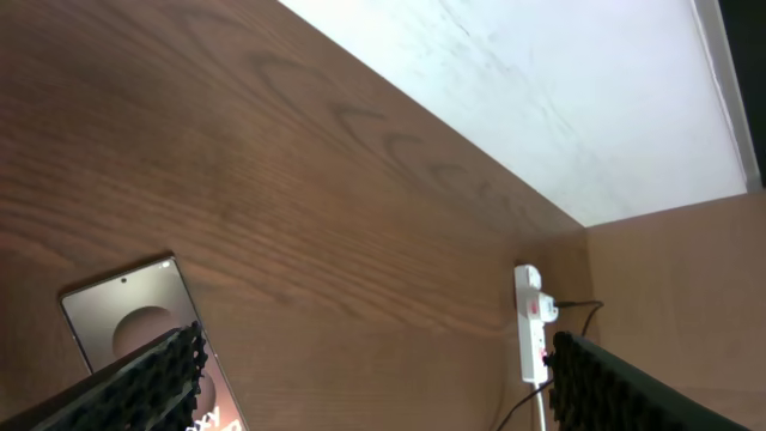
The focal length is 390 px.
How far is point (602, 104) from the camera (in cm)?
63.2
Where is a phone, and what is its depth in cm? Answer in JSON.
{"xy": [123, 310], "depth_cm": 28.9}
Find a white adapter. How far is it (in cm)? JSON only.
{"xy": [535, 309], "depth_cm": 69.3}
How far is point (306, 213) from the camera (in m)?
0.43
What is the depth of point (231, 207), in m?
0.37
